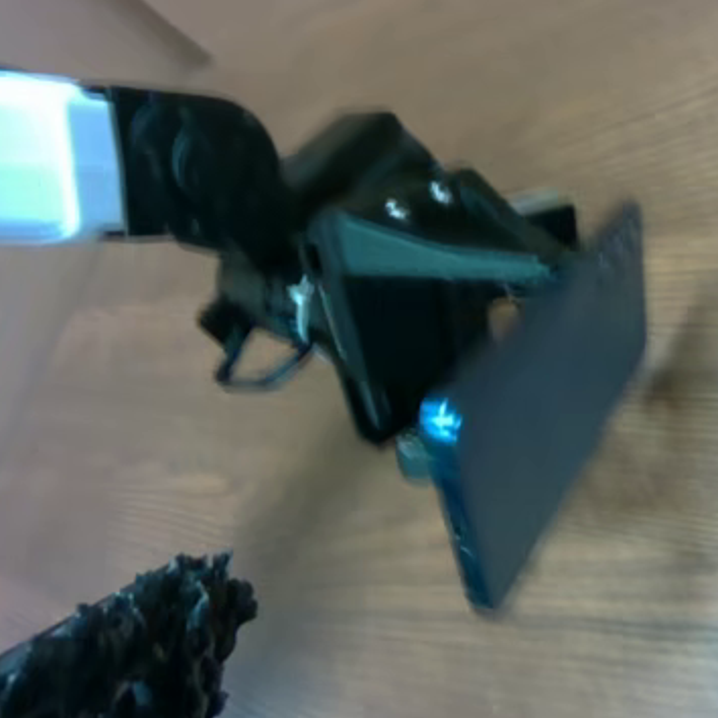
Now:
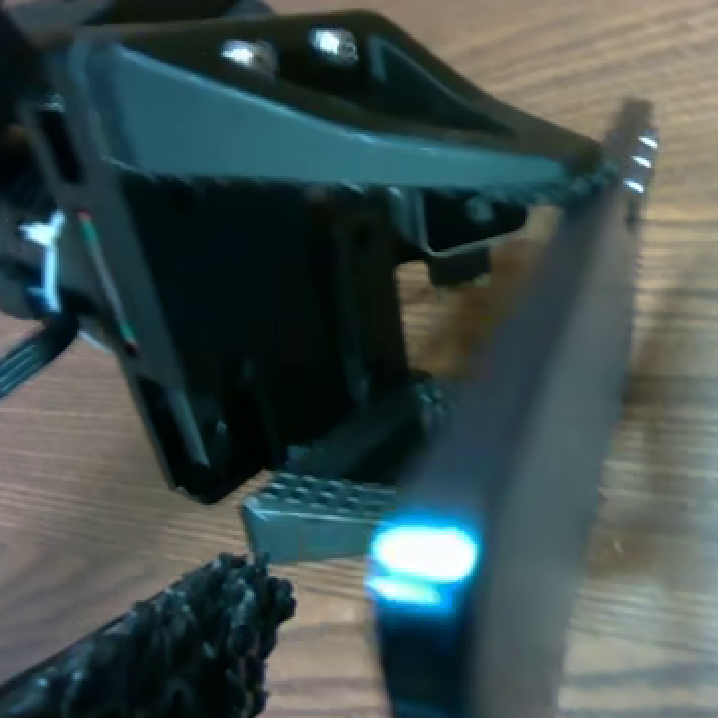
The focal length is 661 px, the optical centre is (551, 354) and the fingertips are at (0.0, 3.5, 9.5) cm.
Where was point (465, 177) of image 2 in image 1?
[498, 274]
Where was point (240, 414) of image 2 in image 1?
[402, 391]
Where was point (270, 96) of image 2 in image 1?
[409, 236]
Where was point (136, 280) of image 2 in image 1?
[346, 324]
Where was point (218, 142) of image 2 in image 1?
[385, 260]
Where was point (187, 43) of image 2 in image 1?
[370, 204]
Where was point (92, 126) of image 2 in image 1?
[329, 253]
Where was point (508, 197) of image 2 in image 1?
[515, 277]
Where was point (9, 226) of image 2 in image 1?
[280, 292]
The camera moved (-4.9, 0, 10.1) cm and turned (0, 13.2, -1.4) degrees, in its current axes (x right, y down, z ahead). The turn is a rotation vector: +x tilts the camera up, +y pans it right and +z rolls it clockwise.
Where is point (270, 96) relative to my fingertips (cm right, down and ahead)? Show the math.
Match in image 1: (409, 236)
Lens distortion: small
Without the rotation = (409, 236) rotated by (0, -13.2, 1.4) degrees = (242, 221)
Shift in y = 221 − 96 = 125 px
Pixels from centre = 221 − 354 = -133 px
Depth = (focal length × move down − pixels from centre × move ahead) ÷ shift = (661 × 0 − (-133) × 10.1) ÷ 125 = (0 − (-1343.3)) ÷ 125 = 1343.3 ÷ 125 = 10.7 cm
Right of the camera = (x − centre x) × depth ÷ focal length = (270 − 551) × 10.7 ÷ 661 = -4.5 cm
Down from the camera = (y − centre y) × depth ÷ focal length = (96 − 354) × 10.7 ÷ 661 = -4.2 cm
From the fingertips = (right, down, depth) − fingertips = (-4.5, -4.2, 10.7) − (0.0, 3.5, 9.5) = (-4.5, -7.7, 1.2) cm
Is that point where the fingertips would close? no
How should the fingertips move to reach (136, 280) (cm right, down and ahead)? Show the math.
Match in image 1: (346, 324)
Lens distortion: small, but the parallax is too slight for a reliable depth
Estimated depth ≈ 12.6 cm
Right of the camera = (x − centre x) × depth ÷ focal length = (136 − 551) × 12.6 ÷ 661 = -7.9 cm
Down from the camera = (y − centre y) × depth ÷ focal length = (280 − 354) × 12.6 ÷ 661 = -1.4 cm
From the fingertips = (right, down, depth) − fingertips = (-7.9, -1.4, 12.6) − (0.0, 3.5, 9.5) = (-7.9, -4.9, 3.1) cm
Is that point where the fingertips would close? no
